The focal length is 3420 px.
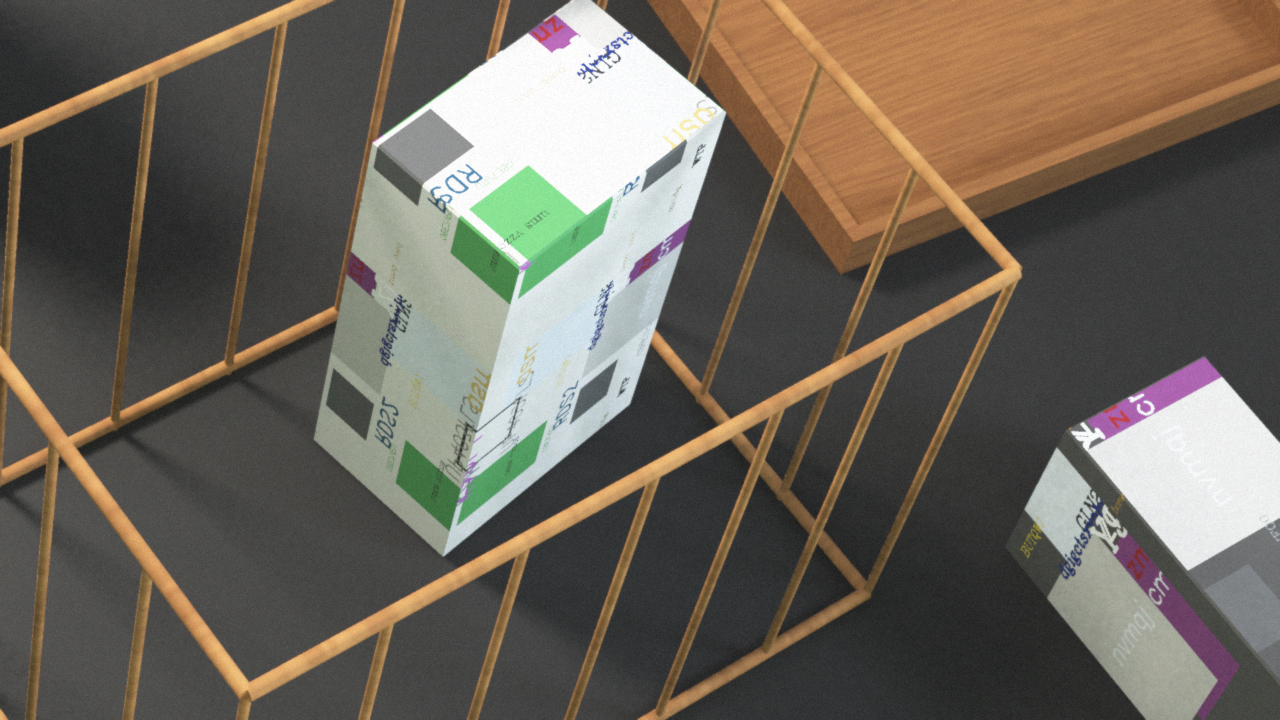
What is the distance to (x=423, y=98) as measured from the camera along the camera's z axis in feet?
4.092

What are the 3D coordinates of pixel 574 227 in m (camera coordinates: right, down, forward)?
(-0.019, -0.039, 1.019)

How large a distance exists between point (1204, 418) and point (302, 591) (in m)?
0.303

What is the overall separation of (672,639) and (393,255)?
0.174m

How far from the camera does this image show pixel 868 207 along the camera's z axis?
1.253 metres

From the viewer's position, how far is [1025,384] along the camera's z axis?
122.4cm

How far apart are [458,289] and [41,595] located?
0.156m

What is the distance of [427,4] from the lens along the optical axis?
127.3cm

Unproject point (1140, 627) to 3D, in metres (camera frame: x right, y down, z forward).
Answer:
(0.166, 0.088, 1.132)

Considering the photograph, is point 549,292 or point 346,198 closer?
point 549,292

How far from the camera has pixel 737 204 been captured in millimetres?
1246

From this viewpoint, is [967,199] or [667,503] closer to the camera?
[667,503]

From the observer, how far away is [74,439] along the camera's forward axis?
44.52 inches

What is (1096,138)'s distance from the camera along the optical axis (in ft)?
4.168

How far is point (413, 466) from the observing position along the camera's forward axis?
1.116 meters

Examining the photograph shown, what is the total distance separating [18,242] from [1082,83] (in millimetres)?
409

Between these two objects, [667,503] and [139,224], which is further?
[667,503]
